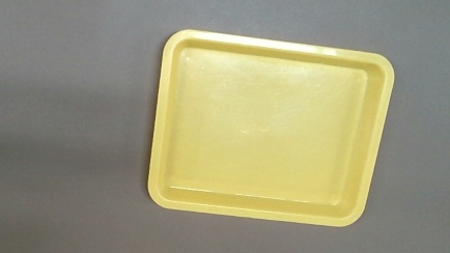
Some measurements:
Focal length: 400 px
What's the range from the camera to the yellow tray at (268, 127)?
roughly 608 mm
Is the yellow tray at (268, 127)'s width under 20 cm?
nope
